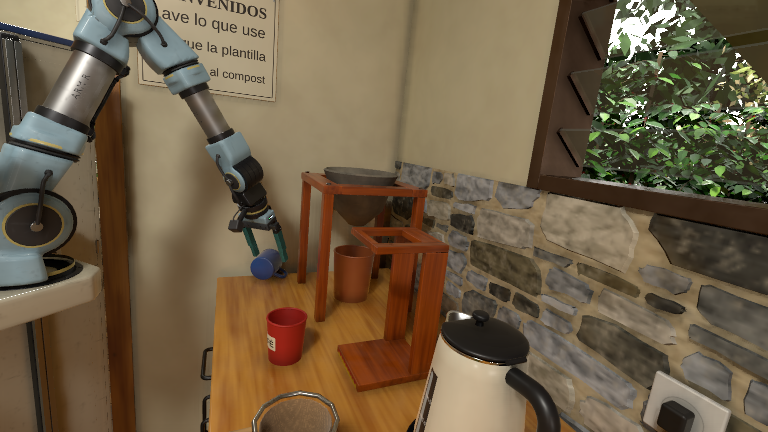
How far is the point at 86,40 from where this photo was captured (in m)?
0.604

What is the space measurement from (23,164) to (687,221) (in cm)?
98.8

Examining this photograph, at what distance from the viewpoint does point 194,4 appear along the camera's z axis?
981 mm

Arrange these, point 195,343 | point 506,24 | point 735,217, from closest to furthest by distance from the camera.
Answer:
point 735,217, point 506,24, point 195,343

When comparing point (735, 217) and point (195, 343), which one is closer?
point (735, 217)

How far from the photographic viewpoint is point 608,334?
58.6cm

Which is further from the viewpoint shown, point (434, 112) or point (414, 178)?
point (414, 178)

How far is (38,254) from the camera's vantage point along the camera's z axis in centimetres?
58.5

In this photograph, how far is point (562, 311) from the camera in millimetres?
673

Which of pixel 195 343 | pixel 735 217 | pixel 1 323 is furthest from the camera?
pixel 195 343

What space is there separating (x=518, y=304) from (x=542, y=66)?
0.494 meters

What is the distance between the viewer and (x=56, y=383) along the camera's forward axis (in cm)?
84.6

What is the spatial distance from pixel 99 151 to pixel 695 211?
4.227 feet

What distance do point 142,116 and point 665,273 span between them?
123.0 cm

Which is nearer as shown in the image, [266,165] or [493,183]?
[493,183]

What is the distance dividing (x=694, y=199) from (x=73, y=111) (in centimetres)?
96.4

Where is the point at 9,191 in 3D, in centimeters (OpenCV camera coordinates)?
(-58.3, -3.8, 55.8)

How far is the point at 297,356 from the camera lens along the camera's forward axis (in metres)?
0.738

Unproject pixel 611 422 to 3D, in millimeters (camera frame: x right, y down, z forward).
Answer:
(368, 334, 581)

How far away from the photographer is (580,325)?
638mm

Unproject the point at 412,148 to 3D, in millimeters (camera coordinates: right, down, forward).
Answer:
(97, -230, 1221)

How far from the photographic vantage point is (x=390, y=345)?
809 mm

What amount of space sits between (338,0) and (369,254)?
0.802 metres
